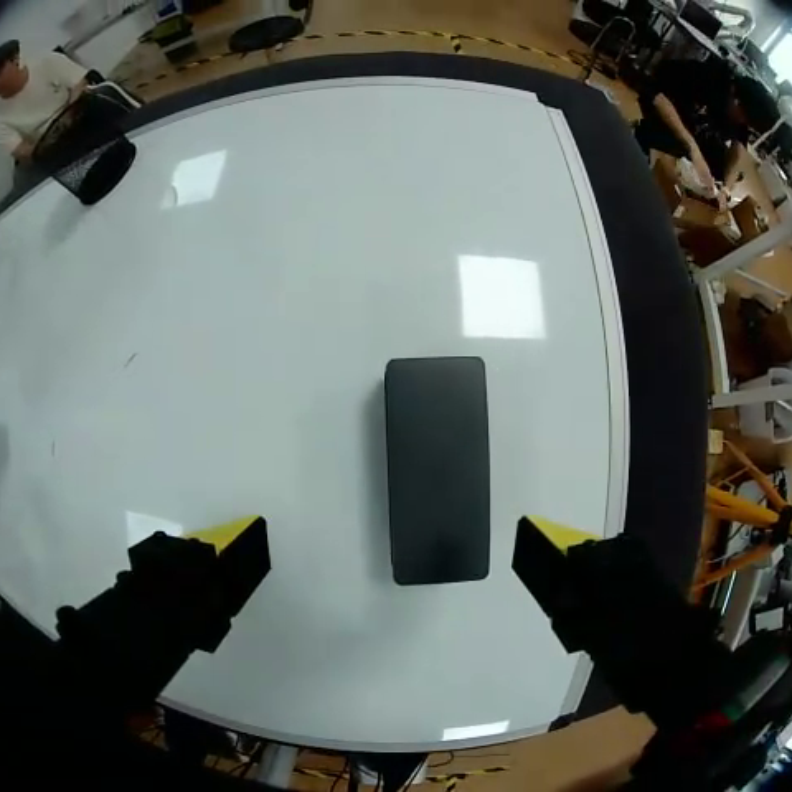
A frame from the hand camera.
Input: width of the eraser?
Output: 0.046 metres
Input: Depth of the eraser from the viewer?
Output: 0.153 metres
